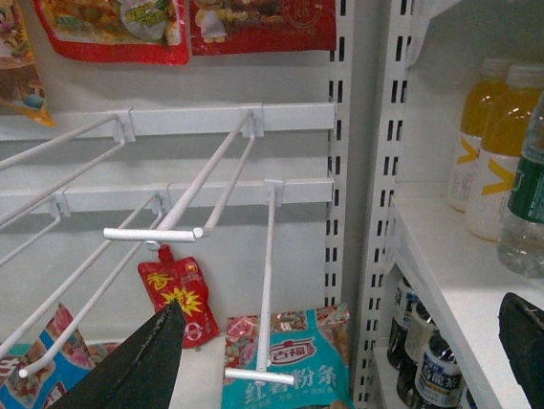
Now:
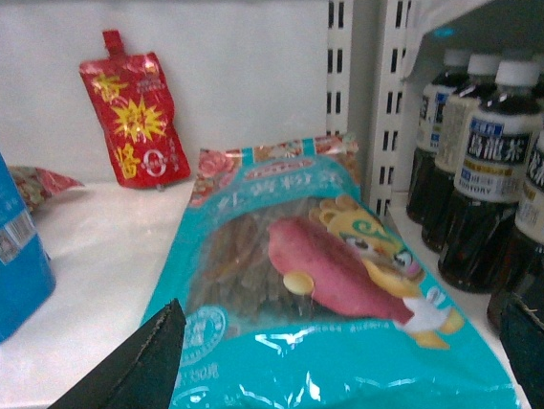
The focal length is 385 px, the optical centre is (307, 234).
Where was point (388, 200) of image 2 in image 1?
[374, 341]
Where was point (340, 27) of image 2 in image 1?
[335, 234]
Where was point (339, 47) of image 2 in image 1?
[335, 246]
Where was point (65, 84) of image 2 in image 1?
[126, 277]
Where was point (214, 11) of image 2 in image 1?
[240, 230]
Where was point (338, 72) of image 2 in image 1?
[334, 261]
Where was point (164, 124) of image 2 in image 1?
[201, 303]
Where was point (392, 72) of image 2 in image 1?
[375, 262]
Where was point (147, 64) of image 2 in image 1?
[189, 266]
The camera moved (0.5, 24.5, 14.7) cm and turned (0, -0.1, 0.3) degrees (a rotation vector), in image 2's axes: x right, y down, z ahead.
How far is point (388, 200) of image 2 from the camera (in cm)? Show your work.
In image 1: (374, 341)
Lens distortion: small
Without the rotation = (374, 341) rotated by (0, 0.1, -0.3) degrees = (375, 341)
Disparity in y = 341 - 200 = 141 px
Pixels from centre = 341 - 234 = 107 px
Depth = (focal length * move down - pixels from centre * move ahead) / disparity = (385 * 24.5 - 107 * 14.7) / 141 = (9432.5 - 1572.9) / 141 = 7859.6 / 141 = 55.7 cm
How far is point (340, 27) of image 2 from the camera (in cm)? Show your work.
In image 1: (335, 234)
Lens distortion: small
Without the rotation = (335, 234) rotated by (0, 0.1, -0.3) degrees = (336, 234)
Disparity in y = 234 - 27 = 207 px
Pixels from centre = 234 - 234 = 0 px
Depth = (focal length * move down - pixels from centre * move ahead) / disparity = (385 * 24.5 - 0 * 14.7) / 207 = (9432.5 - 0) / 207 = 9432.5 / 207 = 45.6 cm
